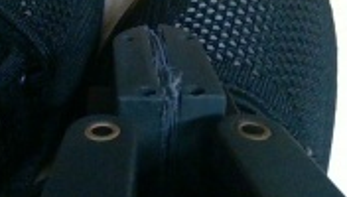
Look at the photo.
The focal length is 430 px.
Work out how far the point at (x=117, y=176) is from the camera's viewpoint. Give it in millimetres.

65 millimeters

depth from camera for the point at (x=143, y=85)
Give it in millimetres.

86 millimeters

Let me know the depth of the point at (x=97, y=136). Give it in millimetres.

73 millimeters

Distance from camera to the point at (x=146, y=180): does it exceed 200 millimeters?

no

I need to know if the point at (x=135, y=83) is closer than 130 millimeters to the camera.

yes

